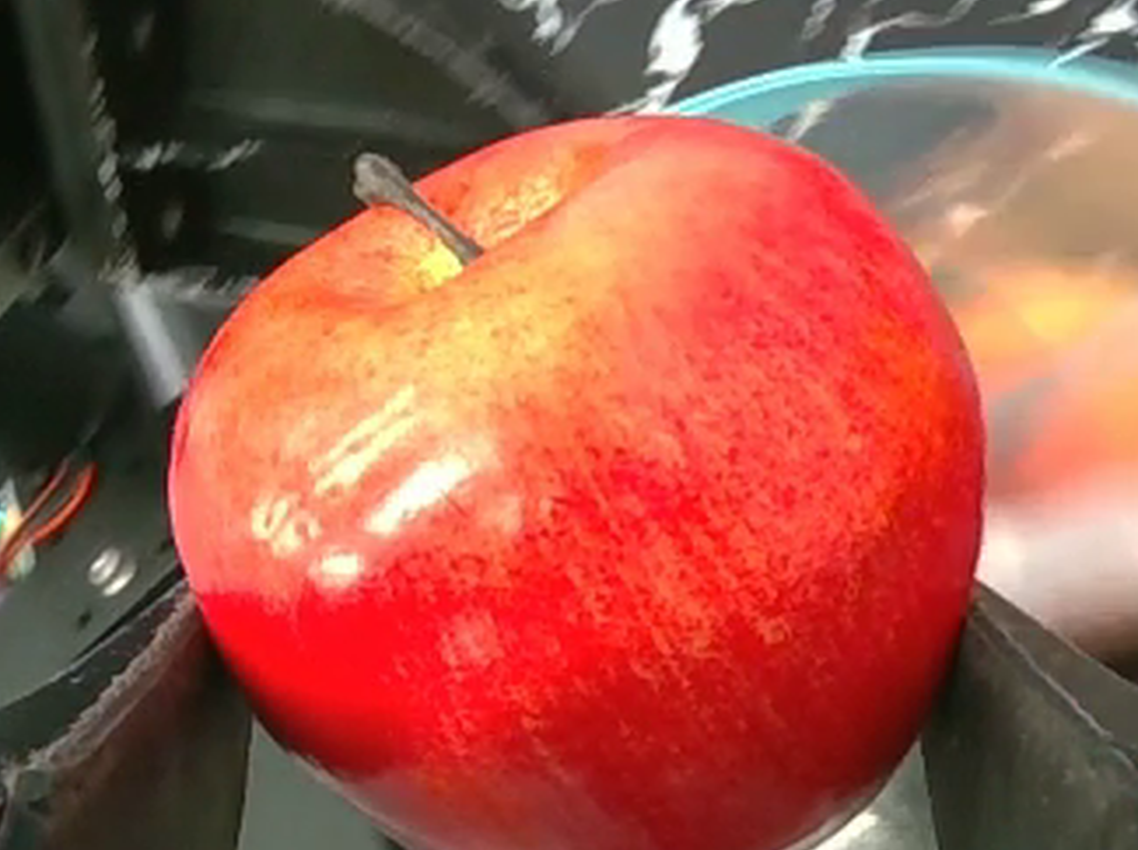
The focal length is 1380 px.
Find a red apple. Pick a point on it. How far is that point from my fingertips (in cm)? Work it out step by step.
Where the fingertips would meet: pixel (592, 599), depth: about 14.9 cm
Red apple: pixel (576, 529), depth: about 10.5 cm
Forward = object depth - fingertip depth = 10.5 - 14.9 = -4.4 cm
Right of the fingertips: about -0.1 cm
Down from the fingertips: about -1.1 cm
Straight-line distance = sqrt(forward^2 + right^2 + down^2) = sqrt((-4.4)^2 + (-0.1)^2 + (-1.1)^2) = 4.5 cm
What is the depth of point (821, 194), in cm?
12.3
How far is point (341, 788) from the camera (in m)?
0.124
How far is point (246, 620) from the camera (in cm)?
11.6
